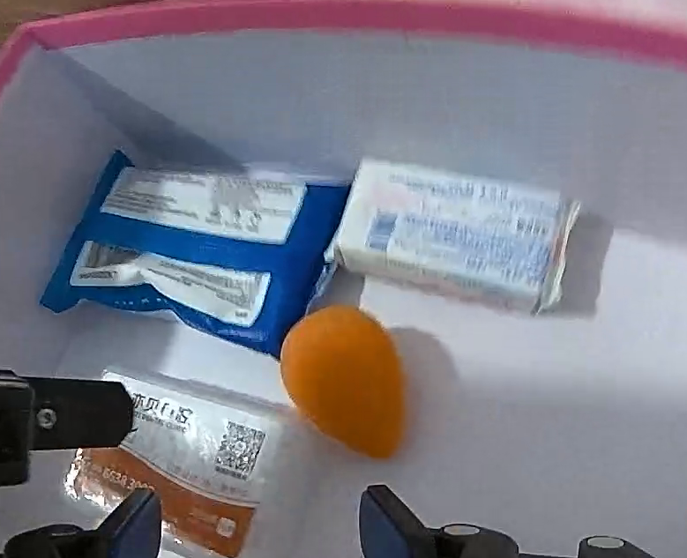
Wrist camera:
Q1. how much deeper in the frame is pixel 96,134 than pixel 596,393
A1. 7.3 cm.

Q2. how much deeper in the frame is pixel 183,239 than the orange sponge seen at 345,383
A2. 5.7 cm.

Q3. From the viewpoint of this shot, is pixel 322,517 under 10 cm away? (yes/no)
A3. No.

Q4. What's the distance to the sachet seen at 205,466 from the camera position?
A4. 21.2 cm.

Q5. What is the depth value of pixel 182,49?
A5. 22.6 cm.

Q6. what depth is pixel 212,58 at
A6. 22.6 cm.

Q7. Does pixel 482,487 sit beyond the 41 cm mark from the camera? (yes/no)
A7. No.

